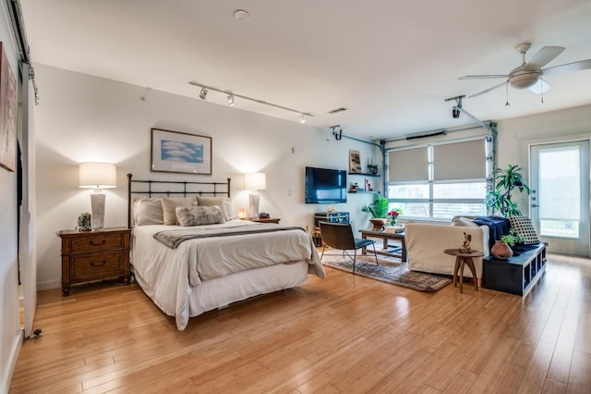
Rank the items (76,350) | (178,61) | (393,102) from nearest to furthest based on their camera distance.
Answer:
(76,350) → (178,61) → (393,102)

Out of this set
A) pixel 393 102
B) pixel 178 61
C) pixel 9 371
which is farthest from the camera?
pixel 393 102

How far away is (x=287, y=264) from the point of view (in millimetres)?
3123

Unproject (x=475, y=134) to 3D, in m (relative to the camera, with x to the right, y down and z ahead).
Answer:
(3.99, -1.38, 6.18)

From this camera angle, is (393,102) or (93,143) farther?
(393,102)

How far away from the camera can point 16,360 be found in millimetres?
1867

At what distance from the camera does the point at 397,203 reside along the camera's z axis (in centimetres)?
762

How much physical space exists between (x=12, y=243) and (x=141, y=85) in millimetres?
2765

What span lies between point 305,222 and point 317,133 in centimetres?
206

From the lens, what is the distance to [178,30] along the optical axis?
2664 mm

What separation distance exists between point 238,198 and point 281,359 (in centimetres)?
342

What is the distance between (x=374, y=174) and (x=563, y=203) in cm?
388

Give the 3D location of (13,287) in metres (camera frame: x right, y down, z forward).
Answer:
(-1.97, 0.63, 1.95)

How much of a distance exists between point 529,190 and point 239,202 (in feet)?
18.5

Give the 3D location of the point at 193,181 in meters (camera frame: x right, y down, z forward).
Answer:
(-1.64, -0.25, 4.48)

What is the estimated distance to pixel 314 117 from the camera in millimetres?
5699

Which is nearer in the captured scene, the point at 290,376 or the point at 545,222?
the point at 290,376

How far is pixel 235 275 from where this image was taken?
2.70 meters

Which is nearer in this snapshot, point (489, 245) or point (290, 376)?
point (290, 376)

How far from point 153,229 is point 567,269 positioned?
19.2ft

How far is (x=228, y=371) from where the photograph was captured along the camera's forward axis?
5.89ft

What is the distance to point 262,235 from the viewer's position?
2.87 metres

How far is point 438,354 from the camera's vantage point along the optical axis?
1.96 meters
